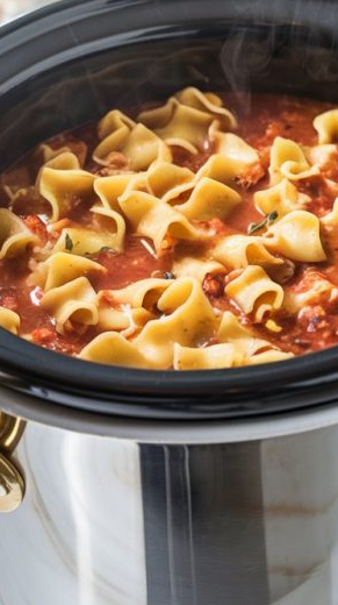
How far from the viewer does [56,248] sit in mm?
1795

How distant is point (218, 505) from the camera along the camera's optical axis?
1.35m

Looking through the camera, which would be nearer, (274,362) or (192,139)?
(274,362)

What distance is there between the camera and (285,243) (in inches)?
68.6

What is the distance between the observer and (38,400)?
1.30 metres

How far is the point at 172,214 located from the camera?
179cm

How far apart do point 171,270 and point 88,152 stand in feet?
0.99

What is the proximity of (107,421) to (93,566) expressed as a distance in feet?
0.75

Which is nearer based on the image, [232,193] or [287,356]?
[287,356]

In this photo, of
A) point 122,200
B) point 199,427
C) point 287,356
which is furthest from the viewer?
point 122,200

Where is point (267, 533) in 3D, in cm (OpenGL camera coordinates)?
(10, -24, -139)

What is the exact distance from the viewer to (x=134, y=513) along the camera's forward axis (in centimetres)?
138

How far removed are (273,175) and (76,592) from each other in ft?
2.28

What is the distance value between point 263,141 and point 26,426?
30.8 inches

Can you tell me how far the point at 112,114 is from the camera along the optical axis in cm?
196

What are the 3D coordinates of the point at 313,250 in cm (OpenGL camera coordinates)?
(19, 7, -173)

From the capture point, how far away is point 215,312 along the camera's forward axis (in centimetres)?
167

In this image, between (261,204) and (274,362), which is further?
(261,204)

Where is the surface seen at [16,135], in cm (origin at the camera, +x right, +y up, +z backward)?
(-22, 24, -190)

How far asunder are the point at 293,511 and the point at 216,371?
19 cm

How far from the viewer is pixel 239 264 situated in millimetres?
1738

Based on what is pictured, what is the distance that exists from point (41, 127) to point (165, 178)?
0.21 m

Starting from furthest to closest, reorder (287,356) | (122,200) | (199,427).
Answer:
(122,200), (287,356), (199,427)
